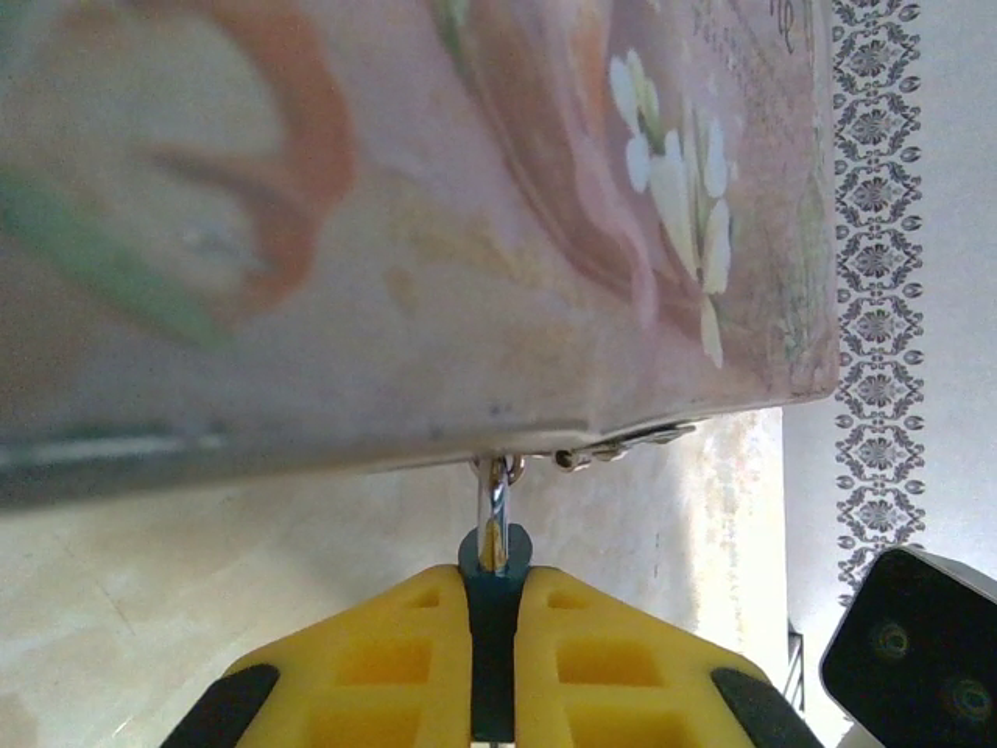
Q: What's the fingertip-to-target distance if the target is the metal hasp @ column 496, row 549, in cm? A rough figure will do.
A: About 1 cm from the metal hasp @ column 496, row 549.
